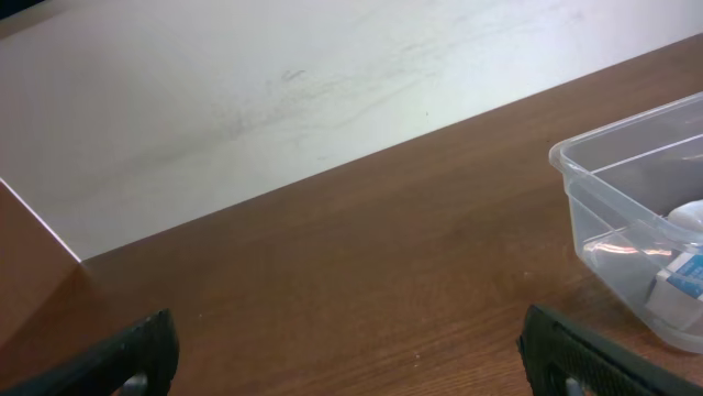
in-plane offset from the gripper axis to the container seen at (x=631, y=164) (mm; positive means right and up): 220, -26
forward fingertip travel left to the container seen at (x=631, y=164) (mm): 192
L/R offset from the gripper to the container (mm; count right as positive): 220
